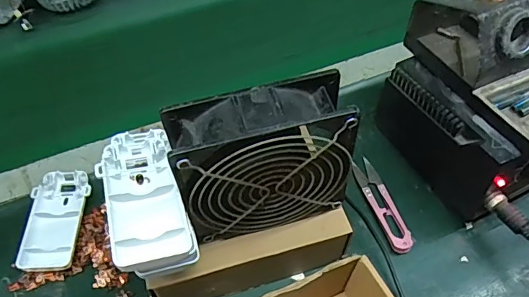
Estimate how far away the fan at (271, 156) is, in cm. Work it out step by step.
Endpoints: (168, 161), (359, 116)
True span ≈ 13.9 cm
Apparent span = √((359 − 168)² + (161 − 116)²) = 196 px
Focal length ≈ 450 px
Distance = focal length × true span / apparent span = 450 × 13.9 / 196 = 31.9 cm
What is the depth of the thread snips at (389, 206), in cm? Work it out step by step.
Endpoints: (362, 157), (410, 249)
True span ≈ 9.8 cm
Apparent span = √((410 − 362)² + (249 − 157)²) = 104 px
Distance = focal length × true span / apparent span = 450 × 9.8 / 104 = 42.4 cm
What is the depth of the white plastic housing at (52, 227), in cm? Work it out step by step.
Endpoints: (65, 171), (43, 271)
True span ≈ 9.3 cm
Apparent span = √((65 − 43)² + (271 − 171)²) = 102 px
Distance = focal length × true span / apparent span = 450 × 9.3 / 102 = 41.0 cm
